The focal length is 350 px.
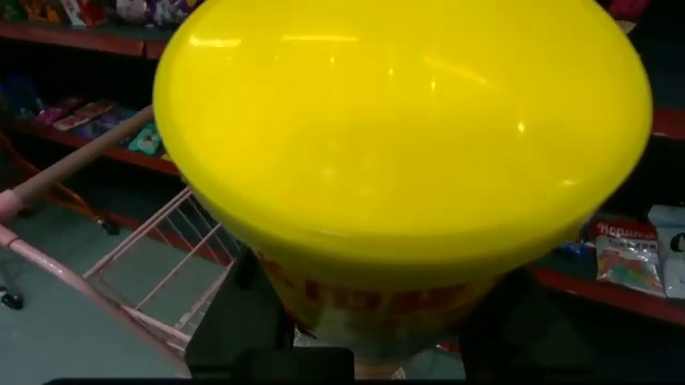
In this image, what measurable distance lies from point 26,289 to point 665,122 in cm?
214.0

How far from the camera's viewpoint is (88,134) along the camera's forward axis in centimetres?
128.5

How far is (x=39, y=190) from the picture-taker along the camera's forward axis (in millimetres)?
499

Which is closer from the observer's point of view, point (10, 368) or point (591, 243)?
point (591, 243)

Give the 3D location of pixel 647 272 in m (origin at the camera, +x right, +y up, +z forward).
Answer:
(0.656, -0.153, 0.757)

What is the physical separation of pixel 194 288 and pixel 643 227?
1453 mm

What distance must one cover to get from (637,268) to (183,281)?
1459 millimetres

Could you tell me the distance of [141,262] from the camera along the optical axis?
4.910 feet

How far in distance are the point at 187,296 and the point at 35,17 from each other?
1.030m

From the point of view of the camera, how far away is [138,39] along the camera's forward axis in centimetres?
84.7

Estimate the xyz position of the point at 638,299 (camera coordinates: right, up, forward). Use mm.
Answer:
(631, -211, 750)

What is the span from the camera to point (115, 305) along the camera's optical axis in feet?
1.668

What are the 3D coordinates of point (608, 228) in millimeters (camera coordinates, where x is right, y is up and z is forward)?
(619, -62, 817)

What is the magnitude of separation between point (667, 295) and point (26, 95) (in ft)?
7.430

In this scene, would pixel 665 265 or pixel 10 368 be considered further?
pixel 10 368

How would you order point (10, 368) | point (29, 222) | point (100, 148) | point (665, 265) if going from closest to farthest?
point (100, 148), point (665, 265), point (10, 368), point (29, 222)

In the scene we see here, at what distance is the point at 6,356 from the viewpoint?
1.293m

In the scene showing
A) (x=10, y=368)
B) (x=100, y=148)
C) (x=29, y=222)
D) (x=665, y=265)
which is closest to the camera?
(x=100, y=148)

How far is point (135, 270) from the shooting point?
146.7 cm

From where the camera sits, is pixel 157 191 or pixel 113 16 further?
pixel 157 191

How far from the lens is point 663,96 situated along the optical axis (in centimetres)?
53.8

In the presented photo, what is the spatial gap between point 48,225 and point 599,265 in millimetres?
2249

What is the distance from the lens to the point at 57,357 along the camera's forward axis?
1279mm
